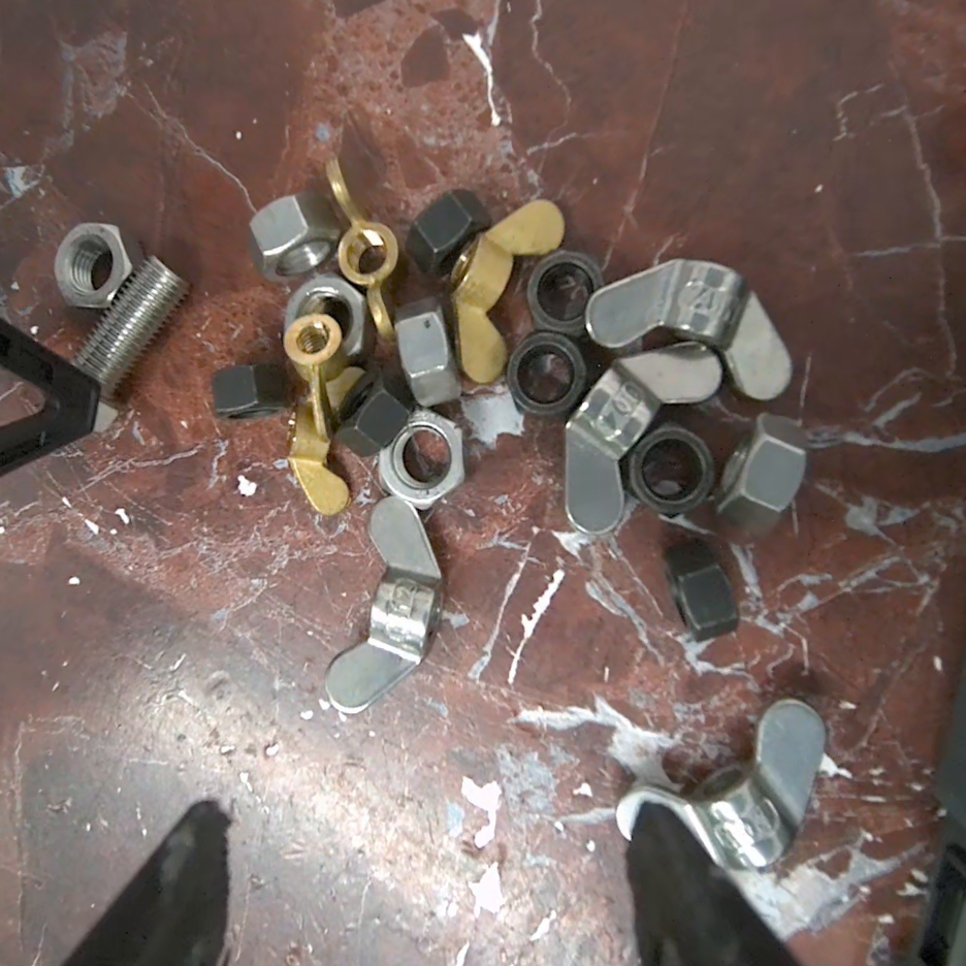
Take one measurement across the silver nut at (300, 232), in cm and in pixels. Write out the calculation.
Physical size ≈ 2.5 cm
Edges: (253, 253), (338, 216)
Size in the image = √((338 - 253)² + (253 - 216)²) = 93 px
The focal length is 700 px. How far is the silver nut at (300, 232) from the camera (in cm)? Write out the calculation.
Distance = focal length × physical size / size in the image = 700 × 2.5 / 93 = 18.8 cm
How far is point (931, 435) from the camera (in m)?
0.18
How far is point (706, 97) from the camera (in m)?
0.19
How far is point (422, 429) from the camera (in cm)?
19.4
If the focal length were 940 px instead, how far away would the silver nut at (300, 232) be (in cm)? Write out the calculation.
Distance = focal length × physical size / size in the image = 940 × 2.5 / 93 = 25.3 cm
